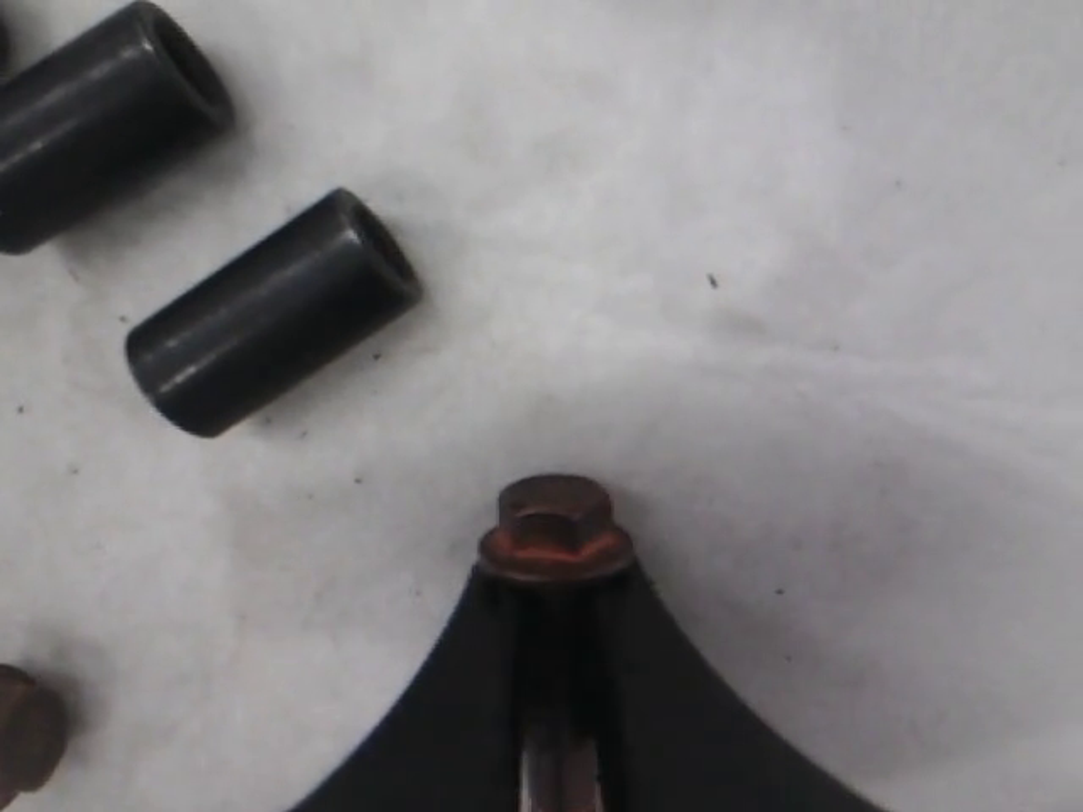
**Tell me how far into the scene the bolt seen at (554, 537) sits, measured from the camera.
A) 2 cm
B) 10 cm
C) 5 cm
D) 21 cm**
B

